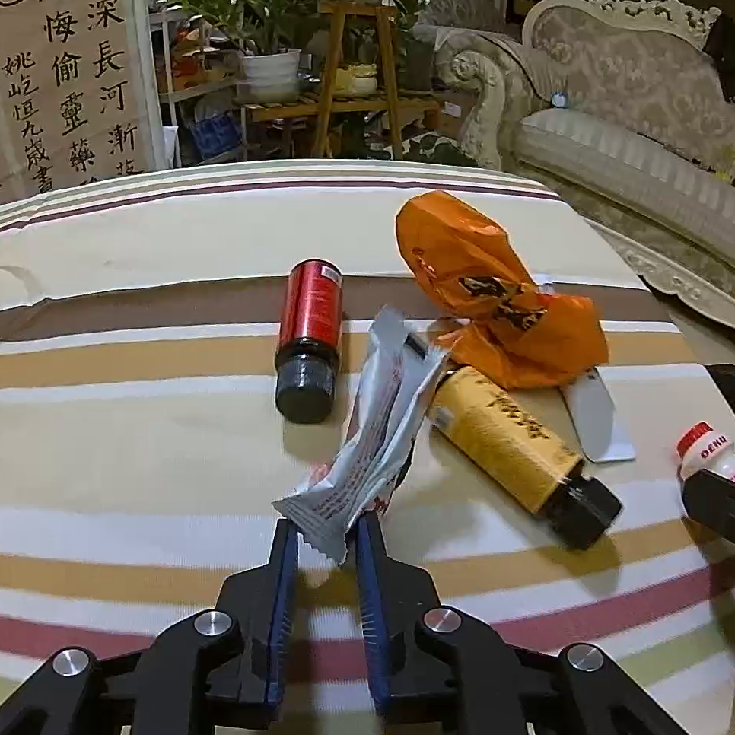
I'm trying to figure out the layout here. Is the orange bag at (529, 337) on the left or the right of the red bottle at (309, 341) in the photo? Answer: right
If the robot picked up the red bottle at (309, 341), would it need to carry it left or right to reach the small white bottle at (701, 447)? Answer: right
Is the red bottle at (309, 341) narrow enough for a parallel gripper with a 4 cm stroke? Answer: yep
